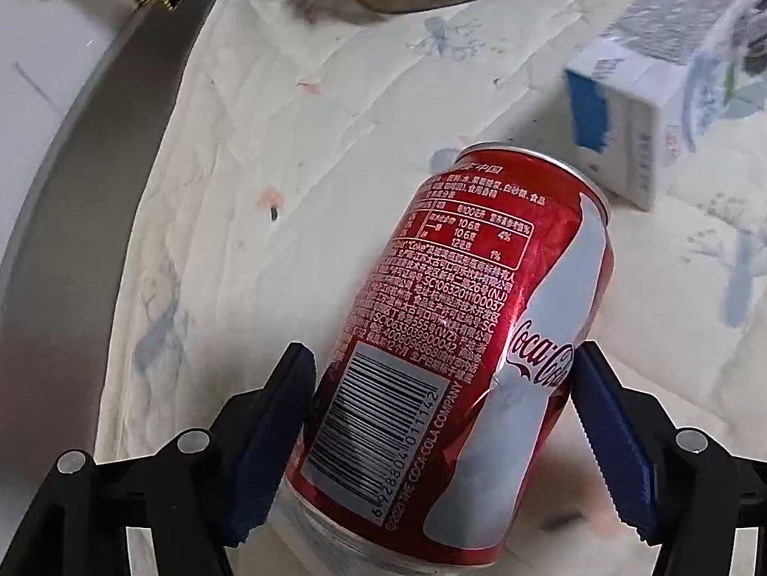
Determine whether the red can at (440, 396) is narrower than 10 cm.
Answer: yep
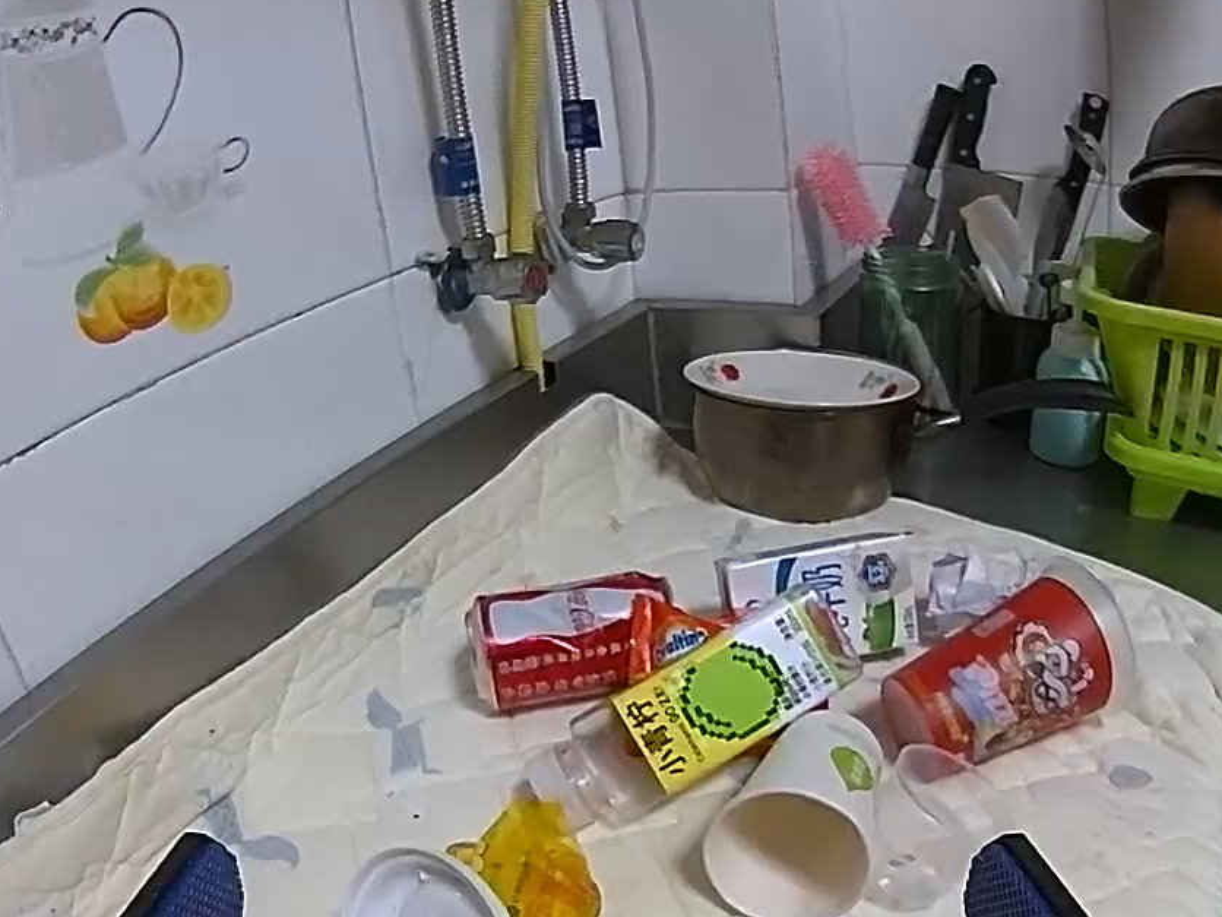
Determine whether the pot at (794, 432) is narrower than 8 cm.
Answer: nope
